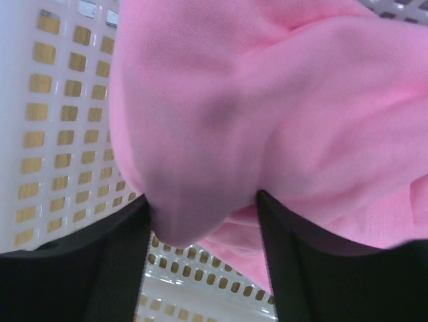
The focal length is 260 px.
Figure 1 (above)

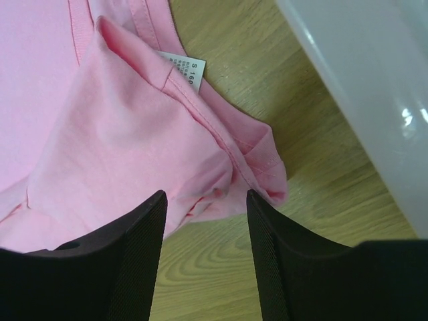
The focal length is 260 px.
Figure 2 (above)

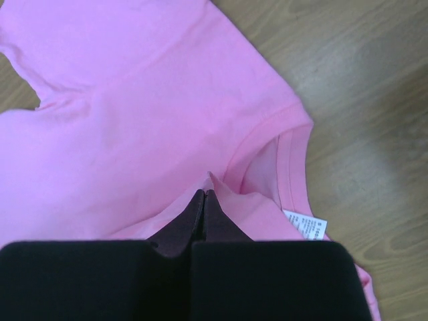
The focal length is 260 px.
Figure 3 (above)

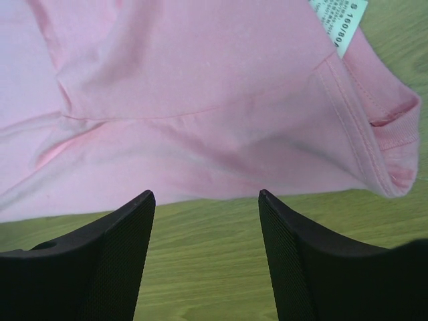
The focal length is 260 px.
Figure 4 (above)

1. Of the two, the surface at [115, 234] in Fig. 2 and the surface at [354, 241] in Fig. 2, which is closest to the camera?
The surface at [115, 234] in Fig. 2 is nearer.
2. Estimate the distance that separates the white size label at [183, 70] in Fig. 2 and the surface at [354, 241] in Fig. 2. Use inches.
That's roughly 6.0 inches.
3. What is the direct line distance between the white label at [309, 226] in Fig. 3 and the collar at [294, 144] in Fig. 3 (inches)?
About 2.9 inches, straight-line.
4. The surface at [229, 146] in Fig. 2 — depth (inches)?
Looks like 6.2 inches.
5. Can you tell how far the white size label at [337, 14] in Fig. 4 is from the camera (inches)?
Looks like 5.5 inches.
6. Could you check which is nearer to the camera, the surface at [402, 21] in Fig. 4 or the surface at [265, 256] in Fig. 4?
It's the surface at [402, 21] in Fig. 4.
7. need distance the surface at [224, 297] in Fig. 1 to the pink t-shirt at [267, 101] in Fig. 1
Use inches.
~5.9 inches
